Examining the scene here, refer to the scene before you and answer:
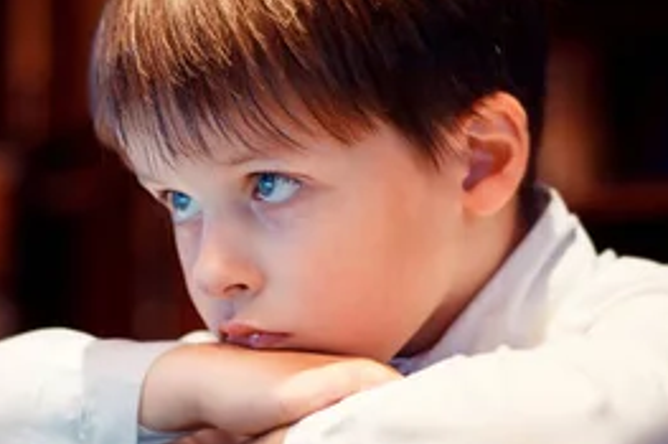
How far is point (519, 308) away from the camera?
1.14 metres

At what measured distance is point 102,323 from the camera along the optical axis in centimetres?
363

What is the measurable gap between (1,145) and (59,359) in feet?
10.5

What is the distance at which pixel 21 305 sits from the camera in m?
4.04

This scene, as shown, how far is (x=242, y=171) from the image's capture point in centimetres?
101

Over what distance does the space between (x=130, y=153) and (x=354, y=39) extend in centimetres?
18

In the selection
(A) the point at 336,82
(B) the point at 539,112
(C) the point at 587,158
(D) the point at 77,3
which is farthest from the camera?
(D) the point at 77,3

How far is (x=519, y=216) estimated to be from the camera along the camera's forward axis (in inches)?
47.8

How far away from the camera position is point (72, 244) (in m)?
3.93

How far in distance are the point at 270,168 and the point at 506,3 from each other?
0.75 ft

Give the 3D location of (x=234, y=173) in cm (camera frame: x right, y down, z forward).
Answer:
(-6, -3, 101)

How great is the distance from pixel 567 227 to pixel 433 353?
0.14 m

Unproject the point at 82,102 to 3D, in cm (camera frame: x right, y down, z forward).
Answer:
(-59, -28, 360)

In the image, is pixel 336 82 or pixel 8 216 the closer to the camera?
pixel 336 82

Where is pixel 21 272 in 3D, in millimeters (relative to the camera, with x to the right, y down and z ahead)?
(-824, 134, 4021)

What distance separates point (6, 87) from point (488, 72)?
3.47 m

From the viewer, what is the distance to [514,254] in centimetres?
116

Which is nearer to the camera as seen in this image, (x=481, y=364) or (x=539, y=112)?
(x=481, y=364)

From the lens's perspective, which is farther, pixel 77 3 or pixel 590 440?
pixel 77 3

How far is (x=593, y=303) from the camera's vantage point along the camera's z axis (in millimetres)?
1095

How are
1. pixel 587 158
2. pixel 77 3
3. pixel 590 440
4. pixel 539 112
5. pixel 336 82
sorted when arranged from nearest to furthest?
pixel 590 440 < pixel 336 82 < pixel 539 112 < pixel 587 158 < pixel 77 3

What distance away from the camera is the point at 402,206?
41.2 inches

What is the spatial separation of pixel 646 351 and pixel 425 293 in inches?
9.1
